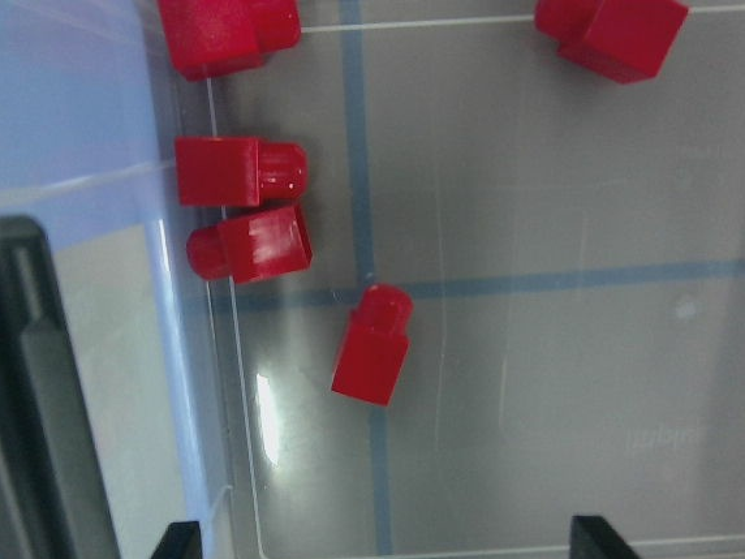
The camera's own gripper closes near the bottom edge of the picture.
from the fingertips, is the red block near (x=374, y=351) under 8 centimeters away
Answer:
No.
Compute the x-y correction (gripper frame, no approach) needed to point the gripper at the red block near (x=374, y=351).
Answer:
0.6 centimeters to the right / 2.4 centimeters up.
